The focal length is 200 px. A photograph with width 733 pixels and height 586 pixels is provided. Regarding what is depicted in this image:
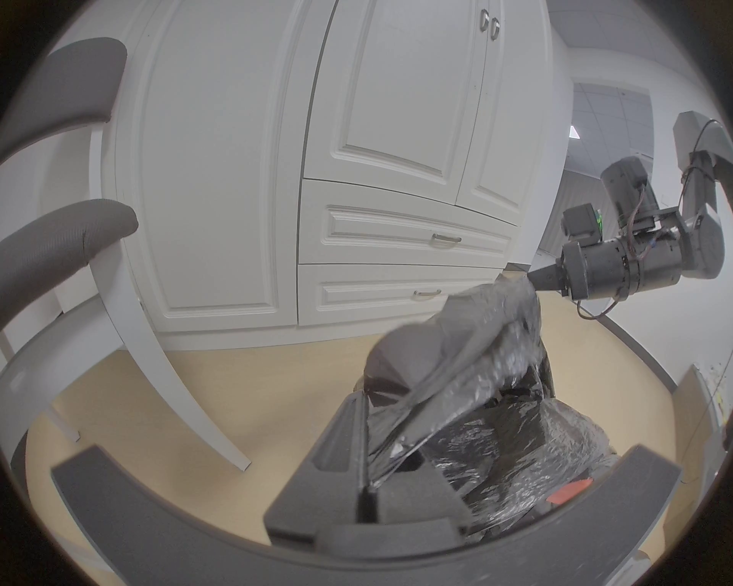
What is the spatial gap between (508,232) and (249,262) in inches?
32.77

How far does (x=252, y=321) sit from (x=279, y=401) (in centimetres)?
20.8

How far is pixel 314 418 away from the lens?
38.8 cm

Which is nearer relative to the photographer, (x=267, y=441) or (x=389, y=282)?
(x=267, y=441)

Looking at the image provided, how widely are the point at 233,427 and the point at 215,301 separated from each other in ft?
0.939

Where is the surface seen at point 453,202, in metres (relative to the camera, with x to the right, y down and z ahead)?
(0.236, -0.245, 0.479)

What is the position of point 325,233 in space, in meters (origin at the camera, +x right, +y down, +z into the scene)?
(-0.087, -0.130, 0.414)

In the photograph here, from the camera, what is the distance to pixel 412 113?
32.6cm

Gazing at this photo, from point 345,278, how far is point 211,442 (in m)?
0.420

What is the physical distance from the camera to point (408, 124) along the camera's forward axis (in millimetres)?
339

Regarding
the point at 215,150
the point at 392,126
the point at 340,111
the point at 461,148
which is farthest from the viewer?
the point at 461,148

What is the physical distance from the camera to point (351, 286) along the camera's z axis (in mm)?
512

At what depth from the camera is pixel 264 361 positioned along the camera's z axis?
0.486 metres

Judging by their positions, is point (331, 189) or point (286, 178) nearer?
point (286, 178)

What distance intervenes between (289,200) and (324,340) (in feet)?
1.329

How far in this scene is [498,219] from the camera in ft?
1.876

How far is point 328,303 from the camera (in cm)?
51.6

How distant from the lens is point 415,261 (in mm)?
539

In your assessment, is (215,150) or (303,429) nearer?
(215,150)

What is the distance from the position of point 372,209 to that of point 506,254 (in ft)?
2.016

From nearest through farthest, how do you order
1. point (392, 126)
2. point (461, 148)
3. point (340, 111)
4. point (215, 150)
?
point (215, 150), point (340, 111), point (392, 126), point (461, 148)

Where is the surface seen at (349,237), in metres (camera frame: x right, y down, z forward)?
(-0.037, -0.127, 0.438)

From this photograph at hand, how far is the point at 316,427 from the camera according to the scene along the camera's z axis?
371 mm
